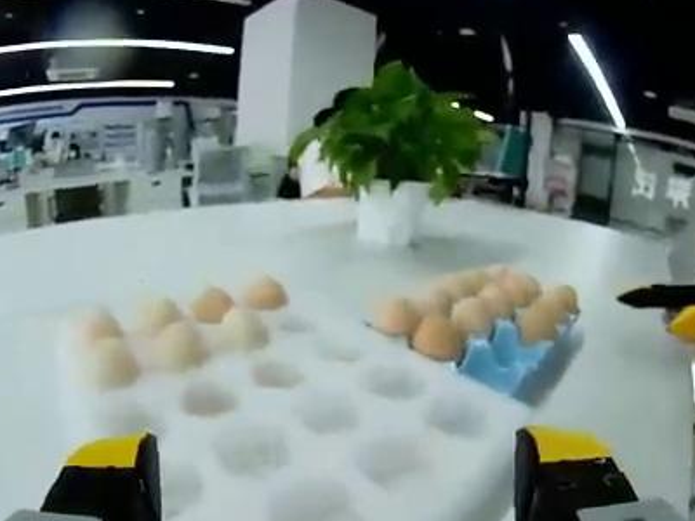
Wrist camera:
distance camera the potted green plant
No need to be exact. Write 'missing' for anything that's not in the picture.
Around 61 cm.
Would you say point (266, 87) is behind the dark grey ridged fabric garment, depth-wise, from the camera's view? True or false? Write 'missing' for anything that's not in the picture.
missing
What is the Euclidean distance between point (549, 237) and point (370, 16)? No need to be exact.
Around 353 cm.
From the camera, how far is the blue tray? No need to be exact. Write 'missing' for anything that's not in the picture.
Around 28 cm.
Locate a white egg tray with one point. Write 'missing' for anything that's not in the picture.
(284, 440)
